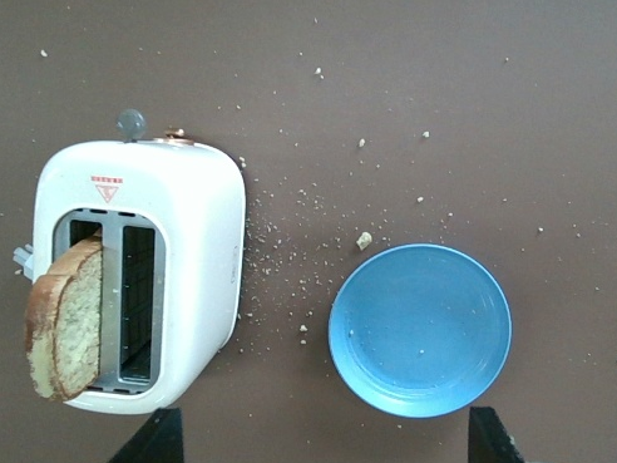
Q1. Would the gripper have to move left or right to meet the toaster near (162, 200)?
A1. I'm going with left.

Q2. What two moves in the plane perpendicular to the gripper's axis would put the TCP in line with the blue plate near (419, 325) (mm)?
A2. Go 78 mm to the right and 73 mm down.

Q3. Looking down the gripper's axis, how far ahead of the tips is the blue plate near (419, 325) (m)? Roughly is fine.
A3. About 0.37 m along the axis.

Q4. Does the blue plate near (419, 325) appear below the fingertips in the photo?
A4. No.

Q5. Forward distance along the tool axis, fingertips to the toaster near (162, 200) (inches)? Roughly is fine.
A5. Still 8 in.

